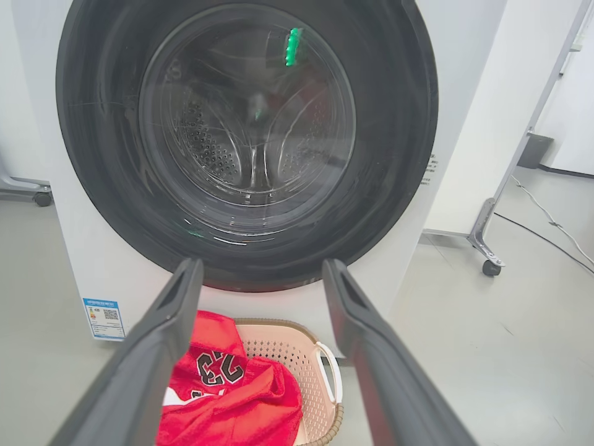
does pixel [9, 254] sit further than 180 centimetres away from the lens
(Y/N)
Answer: N
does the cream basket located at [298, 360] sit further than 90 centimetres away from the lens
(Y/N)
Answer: N
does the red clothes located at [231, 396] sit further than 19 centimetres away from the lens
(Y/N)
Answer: Y
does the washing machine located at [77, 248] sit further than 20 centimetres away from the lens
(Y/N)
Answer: Y
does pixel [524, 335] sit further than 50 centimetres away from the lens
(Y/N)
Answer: Y
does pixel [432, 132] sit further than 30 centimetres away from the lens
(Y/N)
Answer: Y
